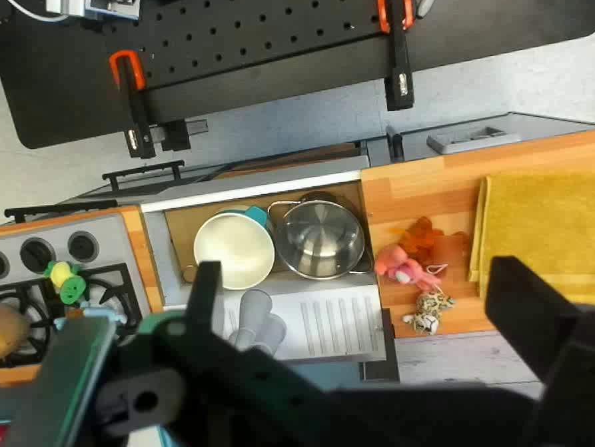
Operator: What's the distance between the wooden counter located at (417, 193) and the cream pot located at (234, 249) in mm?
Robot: 311
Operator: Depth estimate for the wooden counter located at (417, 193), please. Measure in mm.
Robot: 649
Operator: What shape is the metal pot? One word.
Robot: Round
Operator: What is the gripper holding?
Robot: Nothing
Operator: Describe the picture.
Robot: A robot's gripper hovers over a toy kitchen with a stove, a sink area holding pots and cups, and a wooden counter with small plush toys and a yellow cloth.
